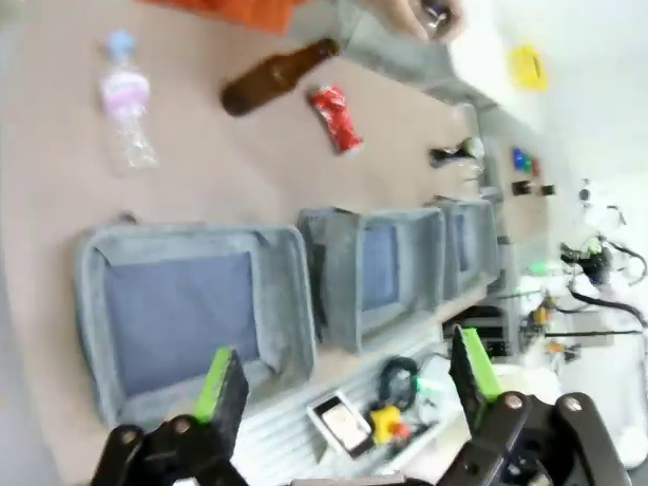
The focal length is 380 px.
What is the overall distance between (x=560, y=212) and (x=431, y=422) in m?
2.825

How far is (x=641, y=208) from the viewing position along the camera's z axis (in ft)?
8.081

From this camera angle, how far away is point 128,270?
39.8 cm

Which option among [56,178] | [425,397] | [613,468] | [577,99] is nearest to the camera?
[613,468]

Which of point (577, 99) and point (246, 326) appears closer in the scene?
point (246, 326)

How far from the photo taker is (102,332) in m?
0.363

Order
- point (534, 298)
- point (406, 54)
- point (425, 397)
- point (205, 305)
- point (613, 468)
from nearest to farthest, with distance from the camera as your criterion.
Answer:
1. point (613, 468)
2. point (205, 305)
3. point (425, 397)
4. point (534, 298)
5. point (406, 54)

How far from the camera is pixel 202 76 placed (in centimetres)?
48.2

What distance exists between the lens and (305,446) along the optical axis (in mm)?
745

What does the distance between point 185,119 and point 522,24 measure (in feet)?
8.273

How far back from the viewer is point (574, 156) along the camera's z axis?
285.6 centimetres

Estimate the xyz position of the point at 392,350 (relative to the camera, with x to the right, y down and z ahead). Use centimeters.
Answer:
(18.2, 28.7, 98.9)

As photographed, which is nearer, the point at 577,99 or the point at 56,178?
the point at 56,178

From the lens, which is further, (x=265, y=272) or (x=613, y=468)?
(x=265, y=272)

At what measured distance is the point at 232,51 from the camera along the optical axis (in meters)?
0.518

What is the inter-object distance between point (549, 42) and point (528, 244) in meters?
1.535

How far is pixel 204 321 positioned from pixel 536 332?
2158 millimetres

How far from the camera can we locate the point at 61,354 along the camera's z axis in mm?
335

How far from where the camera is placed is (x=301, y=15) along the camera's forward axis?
1.898m

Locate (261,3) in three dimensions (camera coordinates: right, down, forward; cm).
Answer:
(-10.0, -37.9, 52.1)

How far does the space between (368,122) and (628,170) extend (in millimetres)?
3090

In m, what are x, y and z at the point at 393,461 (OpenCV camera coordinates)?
(0.187, 0.592, 0.916)

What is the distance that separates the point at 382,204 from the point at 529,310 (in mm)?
1589
